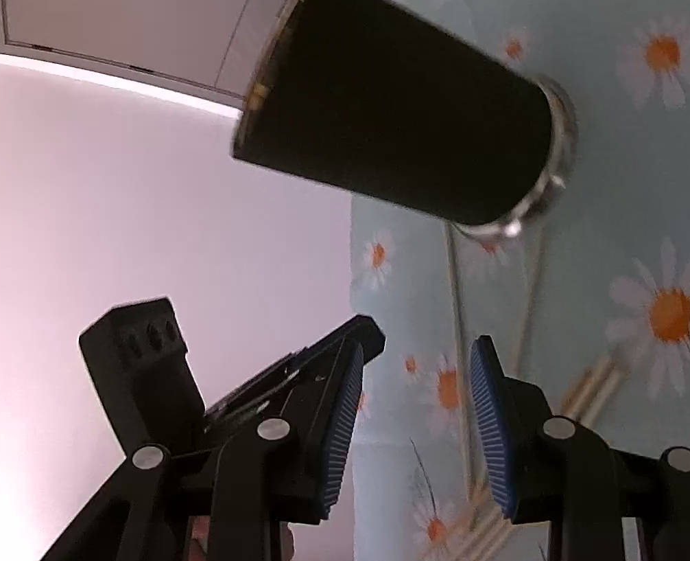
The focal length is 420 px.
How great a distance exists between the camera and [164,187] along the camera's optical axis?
1462mm

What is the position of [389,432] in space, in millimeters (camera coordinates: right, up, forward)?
(33, -125, 329)

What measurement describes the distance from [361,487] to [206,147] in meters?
1.526

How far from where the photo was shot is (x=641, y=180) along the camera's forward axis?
0.159m

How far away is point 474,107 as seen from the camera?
0.183 metres

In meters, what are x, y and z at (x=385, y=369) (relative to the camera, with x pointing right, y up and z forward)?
(0.033, -0.075, 0.349)

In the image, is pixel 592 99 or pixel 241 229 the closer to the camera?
pixel 592 99

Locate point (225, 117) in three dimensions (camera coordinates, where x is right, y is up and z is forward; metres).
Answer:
(-0.527, 0.673, 1.646)

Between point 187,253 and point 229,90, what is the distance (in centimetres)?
67.1

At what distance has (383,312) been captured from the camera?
368 millimetres

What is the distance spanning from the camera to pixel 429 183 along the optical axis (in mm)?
206

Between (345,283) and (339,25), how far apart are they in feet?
5.156

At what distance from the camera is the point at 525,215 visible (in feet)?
0.738

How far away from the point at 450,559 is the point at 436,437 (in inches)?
3.55

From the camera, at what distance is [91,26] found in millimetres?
1157

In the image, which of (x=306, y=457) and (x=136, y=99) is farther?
(x=136, y=99)

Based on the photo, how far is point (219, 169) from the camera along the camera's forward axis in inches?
62.37

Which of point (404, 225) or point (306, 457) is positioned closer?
point (306, 457)

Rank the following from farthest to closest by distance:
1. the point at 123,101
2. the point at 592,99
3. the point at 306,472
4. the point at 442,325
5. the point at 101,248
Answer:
the point at 123,101
the point at 101,248
the point at 442,325
the point at 592,99
the point at 306,472

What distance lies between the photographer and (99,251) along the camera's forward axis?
1.295 meters

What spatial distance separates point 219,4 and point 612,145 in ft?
4.664

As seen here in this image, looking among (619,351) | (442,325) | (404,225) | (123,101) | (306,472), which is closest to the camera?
(306,472)

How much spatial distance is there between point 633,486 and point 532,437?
0.024 m
